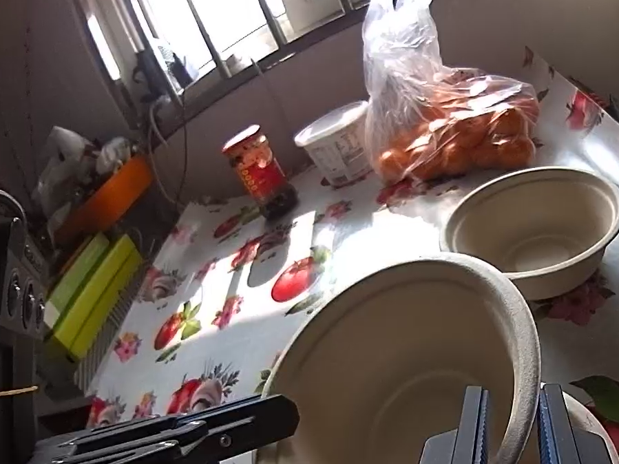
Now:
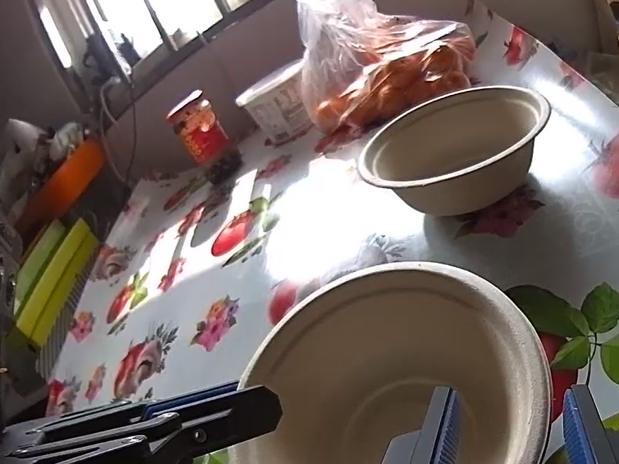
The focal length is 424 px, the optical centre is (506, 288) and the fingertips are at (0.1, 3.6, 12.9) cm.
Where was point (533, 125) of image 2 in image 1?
[610, 221]
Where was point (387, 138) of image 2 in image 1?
[465, 212]
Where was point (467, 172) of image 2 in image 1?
[550, 271]
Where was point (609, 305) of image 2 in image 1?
out of view
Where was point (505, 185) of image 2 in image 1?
[581, 276]
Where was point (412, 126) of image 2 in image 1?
[488, 201]
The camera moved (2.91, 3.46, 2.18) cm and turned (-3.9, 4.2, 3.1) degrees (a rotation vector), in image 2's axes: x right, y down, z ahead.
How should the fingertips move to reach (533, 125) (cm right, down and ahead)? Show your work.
Match in image 1: (610, 221)
Lens distortion: too large to triangulate
Depth: about 26.9 cm
Right of the camera: about 1.8 cm
Down from the camera: about -10.9 cm
From the fingertips = (right, down, depth) - fingertips = (1.8, -10.9, 26.9) - (0.1, 3.6, 12.9) = (1.7, -14.5, 14.0) cm
Would closing now pinch that exact spot? no
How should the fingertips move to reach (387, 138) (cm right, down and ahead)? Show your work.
Match in image 1: (465, 212)
Lens distortion: too large to triangulate
Depth: about 29.2 cm
Right of the camera: about -8.8 cm
Down from the camera: about -11.2 cm
From the fingertips = (right, down, depth) - fingertips = (-8.8, -11.2, 29.2) - (0.1, 3.6, 12.9) = (-8.9, -14.8, 16.3) cm
Would closing now pinch that exact spot? no
